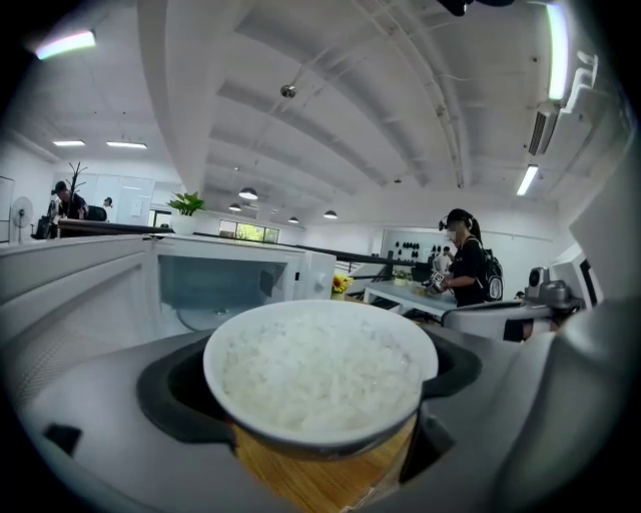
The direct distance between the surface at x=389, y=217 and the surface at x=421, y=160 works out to 2.26 meters.
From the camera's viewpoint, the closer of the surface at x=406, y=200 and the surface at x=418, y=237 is the surface at x=406, y=200.
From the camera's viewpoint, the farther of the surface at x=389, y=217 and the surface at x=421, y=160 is the surface at x=389, y=217.
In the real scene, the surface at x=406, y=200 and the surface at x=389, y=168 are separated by 1.31 meters, point to point.
